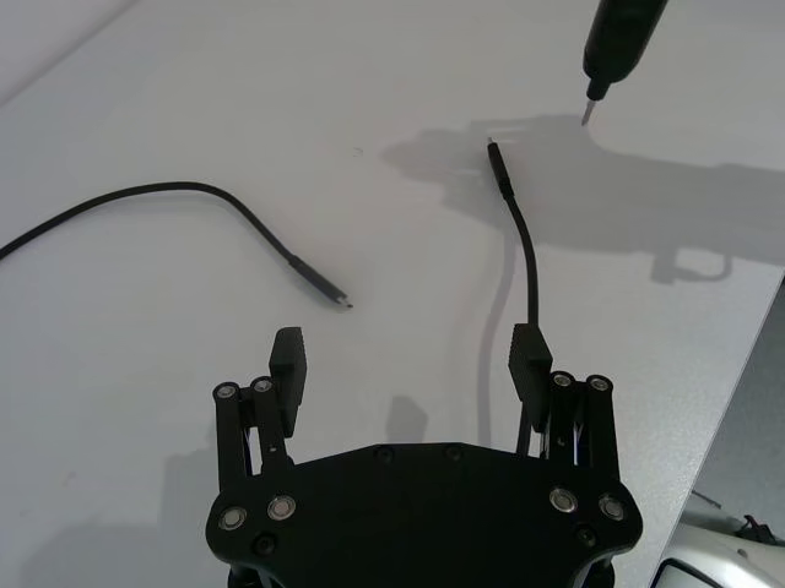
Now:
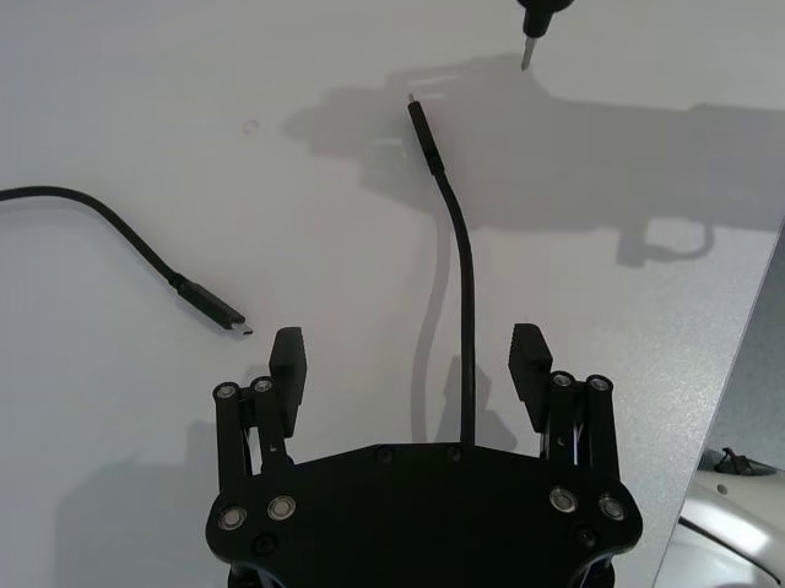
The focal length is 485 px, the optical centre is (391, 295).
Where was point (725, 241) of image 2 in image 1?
[741, 270]
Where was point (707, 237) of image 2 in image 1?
[726, 264]
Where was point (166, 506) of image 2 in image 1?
hidden
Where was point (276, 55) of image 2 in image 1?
[376, 99]
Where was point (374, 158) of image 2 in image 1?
[453, 183]
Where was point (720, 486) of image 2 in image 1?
[741, 550]
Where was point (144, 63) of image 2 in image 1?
[272, 96]
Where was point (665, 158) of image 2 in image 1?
[692, 203]
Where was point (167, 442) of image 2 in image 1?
hidden
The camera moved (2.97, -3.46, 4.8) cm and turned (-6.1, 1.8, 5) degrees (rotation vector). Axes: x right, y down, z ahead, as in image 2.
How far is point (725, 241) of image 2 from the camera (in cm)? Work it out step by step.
In image 1: (741, 270)
Lens distortion: small
Without the rotation = (741, 270) rotated by (6.1, -1.8, -5) degrees = (717, 189)
Disparity in y = 189 - 241 = -52 px
Pixels from centre = 189 - 295 = -106 px
Depth = (focal length × move down - pixels from centre × move ahead) / disparity = (485 × (-3.46) - (-106) × 4.8) / (-52) = (-1678.1 - (-508.8)) / (-52) = -1169.3 / (-52) = 22.5 cm
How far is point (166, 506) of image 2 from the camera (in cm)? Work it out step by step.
In image 1: hidden, so can't triangulate
Estimated depth ≈ 17.4 cm
